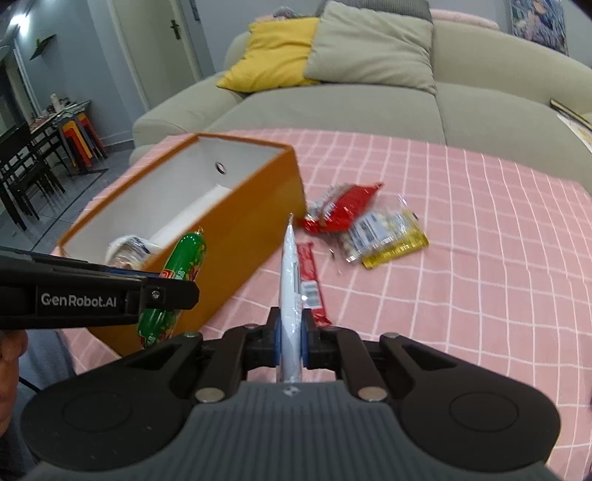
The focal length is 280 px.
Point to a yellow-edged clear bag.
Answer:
(384, 236)

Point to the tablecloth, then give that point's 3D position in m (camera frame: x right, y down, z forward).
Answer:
[481, 259], at (0.231, 0.011, 0.283)

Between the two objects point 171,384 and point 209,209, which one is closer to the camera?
point 171,384

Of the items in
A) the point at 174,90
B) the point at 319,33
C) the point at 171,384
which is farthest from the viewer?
the point at 174,90

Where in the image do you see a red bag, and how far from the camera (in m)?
[340, 211], 0.327 m

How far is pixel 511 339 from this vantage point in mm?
211

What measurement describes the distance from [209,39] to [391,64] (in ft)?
3.73

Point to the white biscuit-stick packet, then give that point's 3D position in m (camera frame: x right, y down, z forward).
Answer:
(291, 296), at (-0.001, 0.022, 0.133)

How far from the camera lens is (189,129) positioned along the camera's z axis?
77.5cm

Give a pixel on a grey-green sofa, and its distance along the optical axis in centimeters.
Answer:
(370, 107), 62.7 centimeters

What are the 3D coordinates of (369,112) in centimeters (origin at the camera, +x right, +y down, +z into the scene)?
(18.9, -34.1, 60.8)

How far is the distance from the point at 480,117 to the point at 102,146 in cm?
278.9

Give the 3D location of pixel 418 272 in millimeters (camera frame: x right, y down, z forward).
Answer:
(142, 25, 291)

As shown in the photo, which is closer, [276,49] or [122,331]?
[122,331]

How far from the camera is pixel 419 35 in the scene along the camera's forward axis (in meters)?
0.69

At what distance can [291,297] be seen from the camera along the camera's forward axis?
0.436 feet

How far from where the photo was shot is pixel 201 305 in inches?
11.01

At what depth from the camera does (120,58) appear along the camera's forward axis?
58.58 inches

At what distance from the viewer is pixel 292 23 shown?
838 millimetres

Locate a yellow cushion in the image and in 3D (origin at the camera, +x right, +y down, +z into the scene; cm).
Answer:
(273,51), at (-7.2, -75.3, 85.1)

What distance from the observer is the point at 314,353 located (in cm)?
8.9

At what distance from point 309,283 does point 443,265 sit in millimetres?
160

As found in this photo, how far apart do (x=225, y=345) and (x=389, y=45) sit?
1.01 m
